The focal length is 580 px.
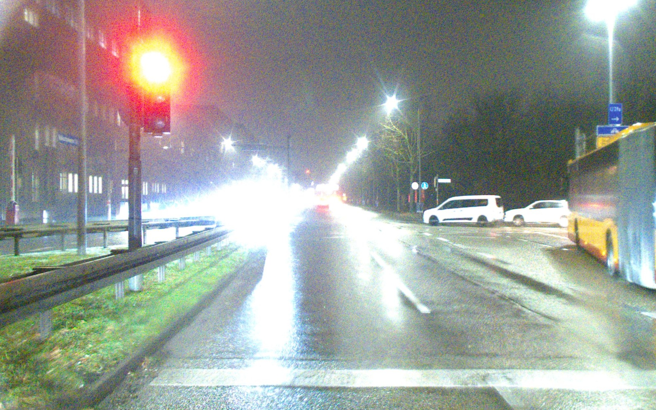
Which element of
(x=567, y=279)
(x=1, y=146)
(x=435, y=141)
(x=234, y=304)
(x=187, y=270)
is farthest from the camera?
(x=435, y=141)

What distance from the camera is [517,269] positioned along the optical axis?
13114 mm

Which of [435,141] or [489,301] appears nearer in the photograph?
[489,301]

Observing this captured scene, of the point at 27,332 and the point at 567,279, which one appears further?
the point at 567,279

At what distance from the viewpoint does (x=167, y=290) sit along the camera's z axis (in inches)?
339

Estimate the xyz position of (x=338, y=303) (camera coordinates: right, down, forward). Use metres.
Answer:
(0.16, 1.44, 8.90)

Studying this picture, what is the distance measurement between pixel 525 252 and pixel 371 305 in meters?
9.78

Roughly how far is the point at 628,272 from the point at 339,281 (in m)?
5.49

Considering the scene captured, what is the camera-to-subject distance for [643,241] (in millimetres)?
9959

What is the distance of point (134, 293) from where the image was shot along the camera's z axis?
8.37m

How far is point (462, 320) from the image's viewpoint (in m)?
7.65

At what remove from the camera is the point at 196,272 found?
1050cm

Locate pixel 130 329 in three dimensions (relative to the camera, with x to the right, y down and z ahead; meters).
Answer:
(-2.02, 1.22, 5.98)

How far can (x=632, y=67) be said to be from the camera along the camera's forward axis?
25.2 metres

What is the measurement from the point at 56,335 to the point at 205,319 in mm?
2267

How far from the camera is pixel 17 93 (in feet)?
150

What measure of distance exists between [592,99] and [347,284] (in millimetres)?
19920

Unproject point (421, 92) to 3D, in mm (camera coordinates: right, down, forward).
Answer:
(9045, -10351, 55801)

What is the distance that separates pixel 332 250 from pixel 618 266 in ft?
26.6

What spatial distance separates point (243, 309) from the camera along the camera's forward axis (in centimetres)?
834

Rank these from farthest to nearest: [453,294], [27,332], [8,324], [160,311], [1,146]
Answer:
[1,146]
[453,294]
[160,311]
[27,332]
[8,324]

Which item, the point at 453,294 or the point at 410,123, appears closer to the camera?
the point at 453,294

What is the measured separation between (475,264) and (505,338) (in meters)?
7.51
